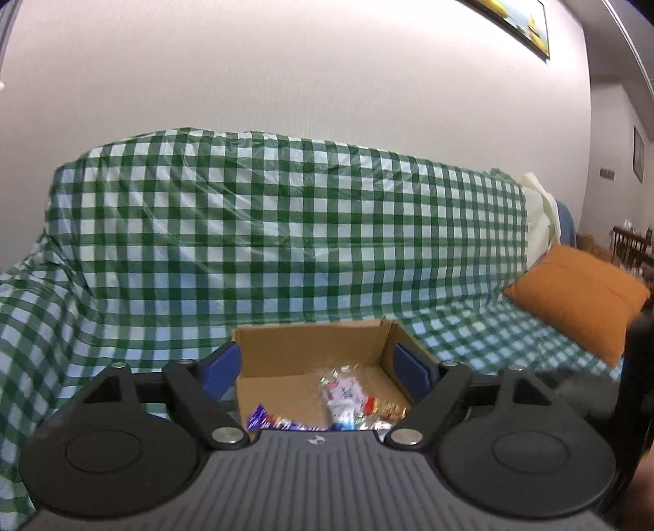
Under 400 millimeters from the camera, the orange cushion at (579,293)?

no

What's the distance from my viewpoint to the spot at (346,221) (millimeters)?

724 millimeters

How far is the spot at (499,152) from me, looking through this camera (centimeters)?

100.6 centimeters

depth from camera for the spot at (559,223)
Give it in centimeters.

105.1 centimeters

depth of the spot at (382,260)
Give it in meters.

0.760 meters

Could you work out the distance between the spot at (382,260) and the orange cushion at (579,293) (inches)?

28.2 inches

